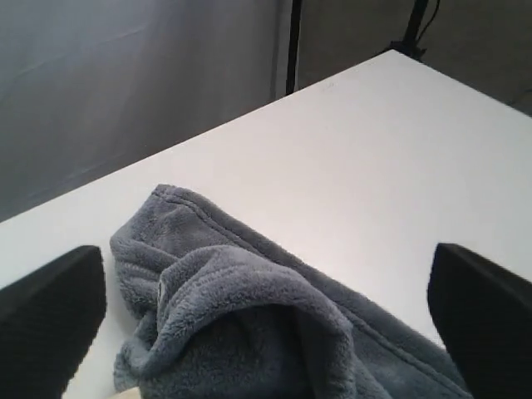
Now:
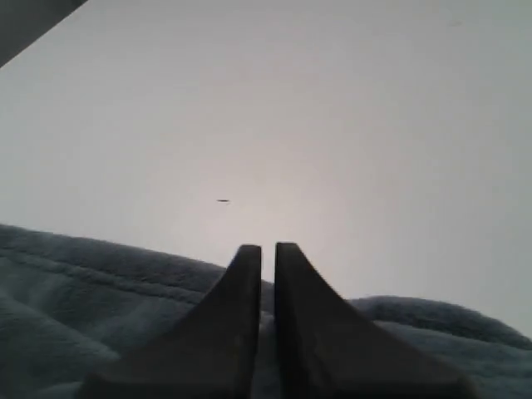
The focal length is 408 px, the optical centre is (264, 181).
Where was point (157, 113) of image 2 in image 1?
[393, 202]
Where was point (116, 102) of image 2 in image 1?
[358, 178]
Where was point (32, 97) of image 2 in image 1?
[288, 144]
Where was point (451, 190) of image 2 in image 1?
out of view
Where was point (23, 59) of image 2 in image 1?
[279, 105]
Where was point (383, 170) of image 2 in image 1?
out of view
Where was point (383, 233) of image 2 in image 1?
out of view
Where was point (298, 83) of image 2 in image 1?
[516, 227]
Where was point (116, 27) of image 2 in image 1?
[356, 108]
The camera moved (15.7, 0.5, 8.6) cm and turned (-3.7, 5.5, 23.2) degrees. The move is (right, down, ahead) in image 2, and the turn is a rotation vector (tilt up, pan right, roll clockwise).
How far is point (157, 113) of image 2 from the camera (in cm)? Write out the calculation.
Match in image 1: (393, 202)
Lens distortion: small
Corrected for the turn = (393, 202) rotated by (3.7, -5.5, -23.2) degrees = (345, 133)
Shift in x = 345 - 157 = 188 px
Pixels from centre = 345 - 264 = 81 px
Depth = (focal length * move right - pixels from centre * move ahead) / shift = (408 * 15.7 - 81 * 8.6) / 188 = (6405.6 - 696.6) / 188 = 5709 / 188 = 30.4 cm
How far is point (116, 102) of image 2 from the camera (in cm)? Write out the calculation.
Match in image 1: (358, 178)
Lens distortion: small
Corrected for the turn = (358, 178) rotated by (3.7, -5.5, -23.2) degrees = (305, 124)
Shift in x = 305 - 116 = 189 px
Pixels from centre = 305 - 264 = 41 px
Depth = (focal length * move right - pixels from centre * move ahead) / shift = (408 * 15.7 - 41 * 8.6) / 189 = (6405.6 - 352.6) / 189 = 6053 / 189 = 32.0 cm
